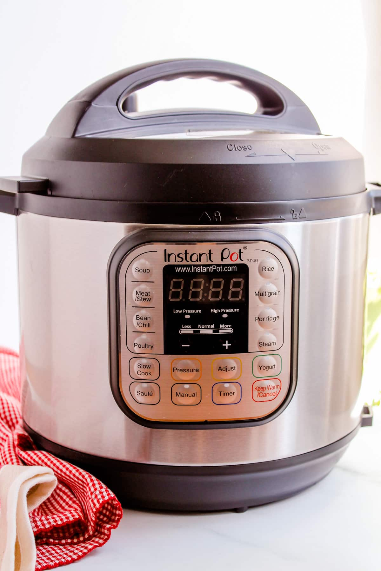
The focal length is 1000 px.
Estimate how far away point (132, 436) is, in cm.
75.0
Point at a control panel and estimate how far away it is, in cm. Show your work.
Pixel: (204, 330)
Endpoints: (175, 422), (233, 242)
Span in pixels = √((233 − 175)² + (422 − 242)²) = 189 px
True span ≈ 13.7 cm
Depth = focal length × true span ÷ span in pixels = 1000 × 13.7 ÷ 189 = 72.5 cm
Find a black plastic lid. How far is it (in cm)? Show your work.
Pixel: (193, 159)
Endpoints: (27, 151), (361, 156)
Span in pixels = √((361 − 27)² + (156 − 151)²) = 334 px
True span ≈ 24.5 cm
Depth = focal length × true span ÷ span in pixels = 1000 × 24.5 ÷ 334 = 73.4 cm
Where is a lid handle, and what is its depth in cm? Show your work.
Pixel: (124, 84)
Endpoints: (56, 116), (300, 100)
Span in pixels = √((300 − 56)² + (116 − 100)²) = 245 px
True span ≈ 19.7 cm
Depth = focal length × true span ÷ span in pixels = 1000 × 19.7 ÷ 245 = 80.4 cm
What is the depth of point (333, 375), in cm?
77.4
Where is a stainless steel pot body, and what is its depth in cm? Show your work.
Pixel: (85, 346)
Endpoints: (23, 341), (360, 352)
Span in pixels = √((360 − 23)² + (352 − 341)²) = 337 px
True span ≈ 25.4 cm
Depth = focal length × true span ÷ span in pixels = 1000 × 25.4 ÷ 337 = 75.4 cm
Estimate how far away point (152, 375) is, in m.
0.733
